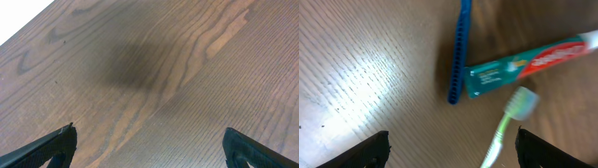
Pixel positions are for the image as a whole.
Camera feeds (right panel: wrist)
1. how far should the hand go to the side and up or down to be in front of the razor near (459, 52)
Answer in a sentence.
Lining the jaws up with the razor near (459, 52) requires a translation of 1.0 cm right and 3.4 cm up.
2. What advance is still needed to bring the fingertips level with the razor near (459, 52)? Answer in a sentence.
Along the gripper's pointing direction, the razor near (459, 52) lies ahead of the fingertips by 7.9 cm.
